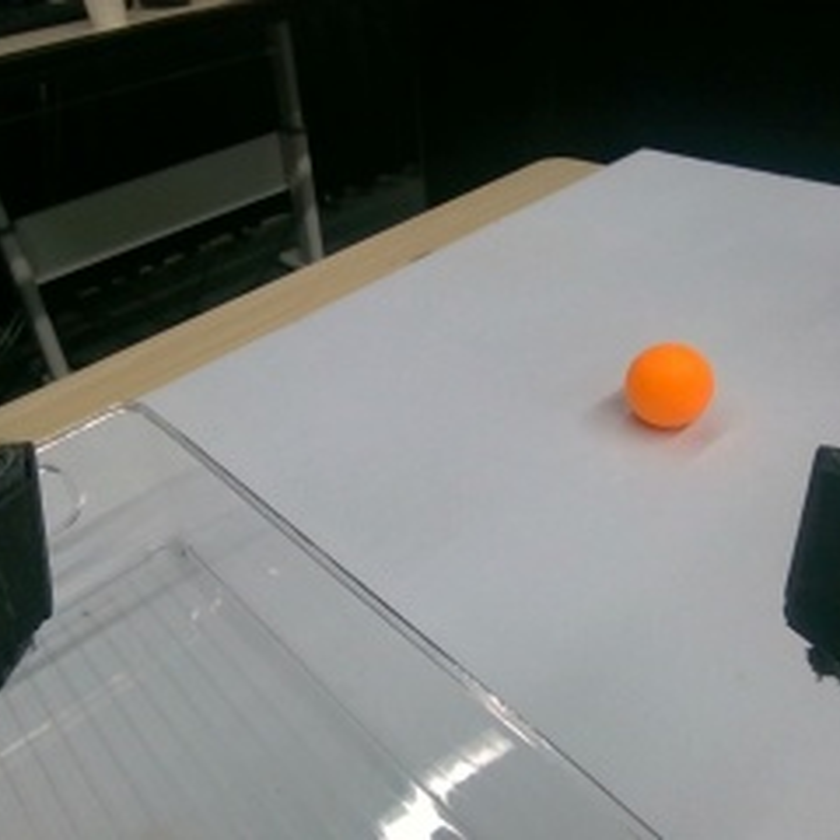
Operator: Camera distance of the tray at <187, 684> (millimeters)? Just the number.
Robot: 288
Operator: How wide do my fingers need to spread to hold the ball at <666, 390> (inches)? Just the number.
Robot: 1.6
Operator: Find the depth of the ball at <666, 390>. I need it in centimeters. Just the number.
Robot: 35.4
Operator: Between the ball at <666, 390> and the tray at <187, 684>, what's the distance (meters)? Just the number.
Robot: 0.248
